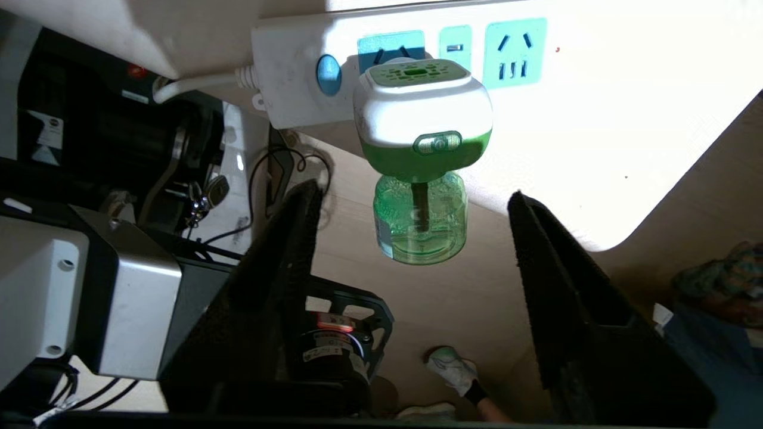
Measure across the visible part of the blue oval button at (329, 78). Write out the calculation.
Actual size ≈ 2.0 cm
Opposite edges: (329, 54), (329, 96)
Apparent size = 96 - 54 = 42 px
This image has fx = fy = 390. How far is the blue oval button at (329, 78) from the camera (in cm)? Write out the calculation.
Distance = focal length · actual size / apparent size = 390 · 2.0 / 42 = 18.6 cm
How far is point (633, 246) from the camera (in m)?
1.442
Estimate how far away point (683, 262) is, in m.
1.528
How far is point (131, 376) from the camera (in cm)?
38.9
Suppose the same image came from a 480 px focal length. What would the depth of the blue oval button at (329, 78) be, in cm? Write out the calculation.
Distance = focal length · actual size / apparent size = 480 · 2.0 / 42 = 22.9 cm
